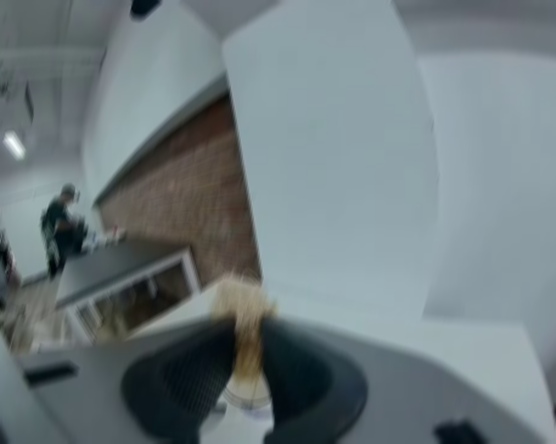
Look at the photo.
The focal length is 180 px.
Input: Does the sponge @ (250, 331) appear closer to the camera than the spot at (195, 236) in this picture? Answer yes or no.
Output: Yes
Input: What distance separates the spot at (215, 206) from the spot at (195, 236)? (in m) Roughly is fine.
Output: About 0.30 m
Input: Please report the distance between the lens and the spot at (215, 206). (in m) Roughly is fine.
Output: About 0.83 m
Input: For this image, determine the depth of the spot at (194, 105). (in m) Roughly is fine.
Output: About 0.58 m
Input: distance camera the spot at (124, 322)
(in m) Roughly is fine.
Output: About 1.29 m
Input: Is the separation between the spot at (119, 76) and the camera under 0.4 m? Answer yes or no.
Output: No
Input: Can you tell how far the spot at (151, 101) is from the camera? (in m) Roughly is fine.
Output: About 0.66 m
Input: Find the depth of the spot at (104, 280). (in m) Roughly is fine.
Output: About 0.63 m
